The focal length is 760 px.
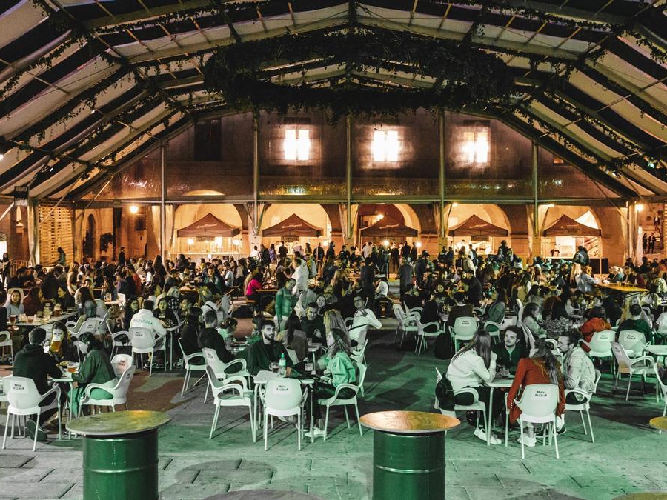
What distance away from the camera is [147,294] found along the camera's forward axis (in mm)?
16200

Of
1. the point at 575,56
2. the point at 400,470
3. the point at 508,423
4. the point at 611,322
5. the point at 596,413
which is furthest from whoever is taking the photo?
the point at 575,56

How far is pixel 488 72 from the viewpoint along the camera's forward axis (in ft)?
37.3

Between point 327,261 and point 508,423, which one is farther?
point 327,261

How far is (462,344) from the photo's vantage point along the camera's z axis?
11394 millimetres

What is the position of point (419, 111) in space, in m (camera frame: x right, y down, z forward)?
(2.60, -4.21, 23.13)

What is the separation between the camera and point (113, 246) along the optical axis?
85.2ft

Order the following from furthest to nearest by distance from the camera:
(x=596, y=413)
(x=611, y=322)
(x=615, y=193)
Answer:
1. (x=615, y=193)
2. (x=611, y=322)
3. (x=596, y=413)

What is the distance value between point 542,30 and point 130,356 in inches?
416

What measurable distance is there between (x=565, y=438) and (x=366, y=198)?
16.6m

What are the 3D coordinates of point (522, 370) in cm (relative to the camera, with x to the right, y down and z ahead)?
(160, 103, 645)

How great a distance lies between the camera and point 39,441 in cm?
689

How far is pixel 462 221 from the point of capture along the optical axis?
2645cm

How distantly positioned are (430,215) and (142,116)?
952cm

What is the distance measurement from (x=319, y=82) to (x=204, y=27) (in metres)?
6.90

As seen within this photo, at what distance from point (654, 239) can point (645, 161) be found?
24.2 ft

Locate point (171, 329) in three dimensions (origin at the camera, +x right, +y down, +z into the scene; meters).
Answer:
(-2.21, 1.08, 10.40)

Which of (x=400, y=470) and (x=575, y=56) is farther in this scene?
(x=575, y=56)

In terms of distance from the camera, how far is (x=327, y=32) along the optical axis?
1644cm

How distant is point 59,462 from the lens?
626cm

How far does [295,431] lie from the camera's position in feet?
23.8

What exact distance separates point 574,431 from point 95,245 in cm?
2099

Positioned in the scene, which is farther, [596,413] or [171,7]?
[171,7]
